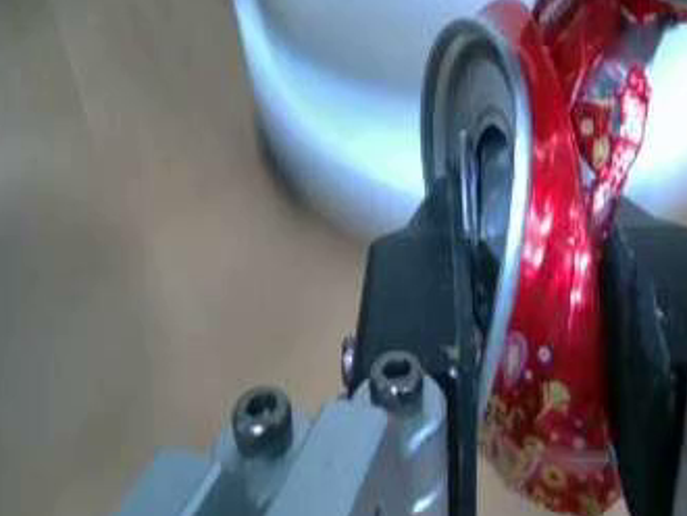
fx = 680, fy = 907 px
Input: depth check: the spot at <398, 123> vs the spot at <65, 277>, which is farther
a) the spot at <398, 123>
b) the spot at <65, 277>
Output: b
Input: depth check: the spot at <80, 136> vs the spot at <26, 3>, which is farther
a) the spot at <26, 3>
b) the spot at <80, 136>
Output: a
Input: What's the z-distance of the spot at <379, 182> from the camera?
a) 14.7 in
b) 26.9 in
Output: a
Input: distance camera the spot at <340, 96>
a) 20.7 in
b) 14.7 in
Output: b
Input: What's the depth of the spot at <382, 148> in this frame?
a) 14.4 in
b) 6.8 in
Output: a
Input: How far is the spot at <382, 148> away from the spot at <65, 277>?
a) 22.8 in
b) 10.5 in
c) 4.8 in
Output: b
